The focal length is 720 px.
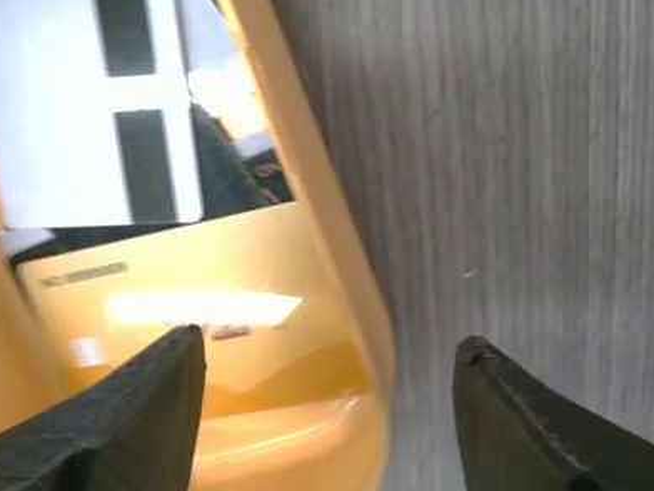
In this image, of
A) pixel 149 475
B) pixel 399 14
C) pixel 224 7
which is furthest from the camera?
pixel 399 14

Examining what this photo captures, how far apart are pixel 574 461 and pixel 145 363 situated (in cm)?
7.3

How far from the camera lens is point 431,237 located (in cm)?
18.2

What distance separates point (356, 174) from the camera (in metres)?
0.18

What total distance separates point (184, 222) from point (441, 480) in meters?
0.10

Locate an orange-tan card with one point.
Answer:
[176,311]

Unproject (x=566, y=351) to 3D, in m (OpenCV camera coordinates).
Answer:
(0.062, 0.028, 0.185)

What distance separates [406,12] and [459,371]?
0.276ft

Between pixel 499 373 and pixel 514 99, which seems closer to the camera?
pixel 499 373

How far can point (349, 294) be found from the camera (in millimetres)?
153

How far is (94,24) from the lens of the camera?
0.555ft

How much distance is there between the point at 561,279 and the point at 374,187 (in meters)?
0.05

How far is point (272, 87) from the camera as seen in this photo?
139 millimetres

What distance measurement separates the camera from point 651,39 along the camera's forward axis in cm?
16.1

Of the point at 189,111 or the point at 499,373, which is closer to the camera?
the point at 499,373

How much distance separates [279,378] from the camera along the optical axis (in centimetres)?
18.9

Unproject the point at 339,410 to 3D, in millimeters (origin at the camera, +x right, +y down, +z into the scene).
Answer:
(3, 43, 189)

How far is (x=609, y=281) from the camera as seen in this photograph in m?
0.18
